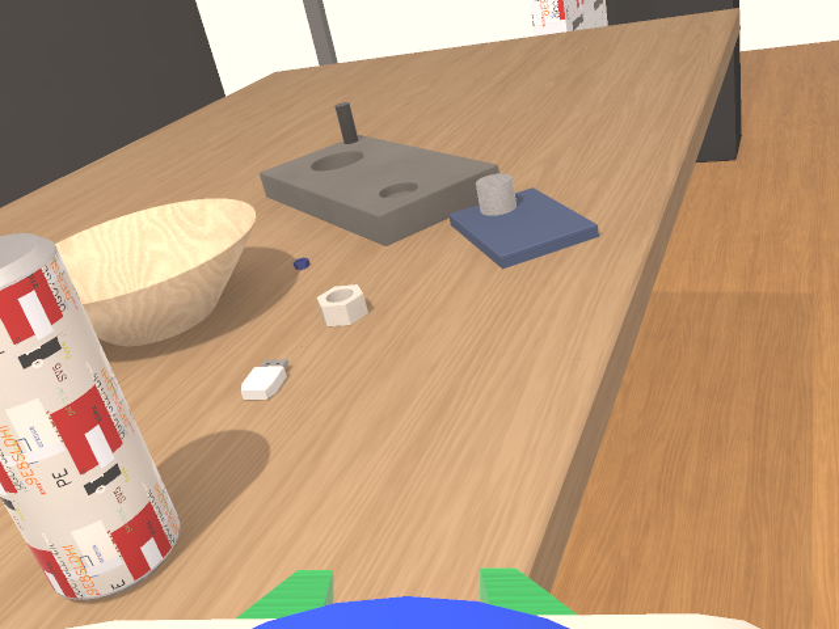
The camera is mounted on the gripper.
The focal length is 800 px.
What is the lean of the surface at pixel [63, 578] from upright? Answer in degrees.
0°.
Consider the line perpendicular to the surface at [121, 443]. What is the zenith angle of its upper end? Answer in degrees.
90°.
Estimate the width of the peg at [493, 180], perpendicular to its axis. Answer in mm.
25mm.
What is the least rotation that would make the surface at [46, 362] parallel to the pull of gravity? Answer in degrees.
0°.
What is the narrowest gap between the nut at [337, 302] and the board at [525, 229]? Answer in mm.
87mm.
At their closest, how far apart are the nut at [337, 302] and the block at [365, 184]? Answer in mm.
85mm.
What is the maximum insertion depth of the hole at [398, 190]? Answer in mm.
7mm.
